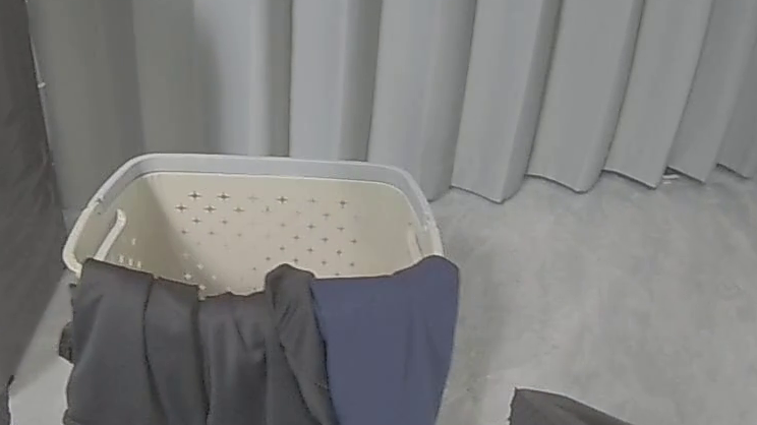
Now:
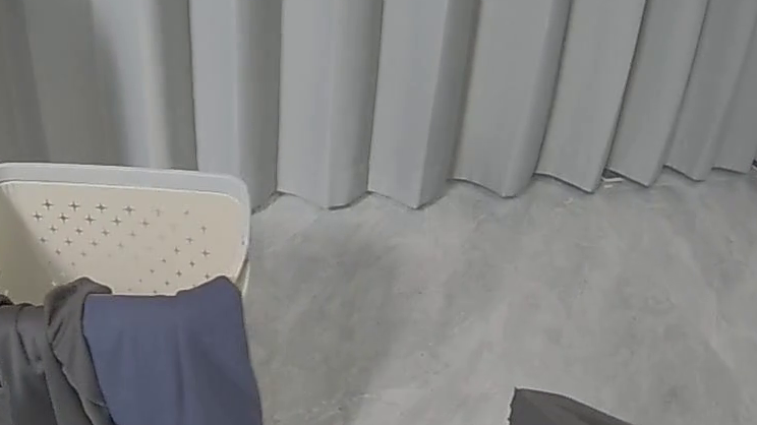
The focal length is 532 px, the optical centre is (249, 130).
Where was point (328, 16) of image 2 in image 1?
[428, 16]
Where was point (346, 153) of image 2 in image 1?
[436, 148]
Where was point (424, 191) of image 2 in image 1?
[507, 186]
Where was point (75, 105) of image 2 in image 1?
[173, 101]
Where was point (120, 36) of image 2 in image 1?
[224, 31]
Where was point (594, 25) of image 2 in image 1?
[663, 30]
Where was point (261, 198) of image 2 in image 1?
hidden
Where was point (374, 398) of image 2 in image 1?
[496, 378]
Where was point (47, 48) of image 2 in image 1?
[151, 42]
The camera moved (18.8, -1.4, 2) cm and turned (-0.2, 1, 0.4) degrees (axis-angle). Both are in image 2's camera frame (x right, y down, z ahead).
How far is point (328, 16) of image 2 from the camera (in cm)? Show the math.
In image 1: (428, 16)
Lens distortion: too large to triangulate
Estimated depth ≈ 101.0 cm
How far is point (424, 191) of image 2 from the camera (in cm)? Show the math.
In image 1: (507, 186)
Lens distortion: too large to triangulate
Estimated depth ≈ 116.0 cm
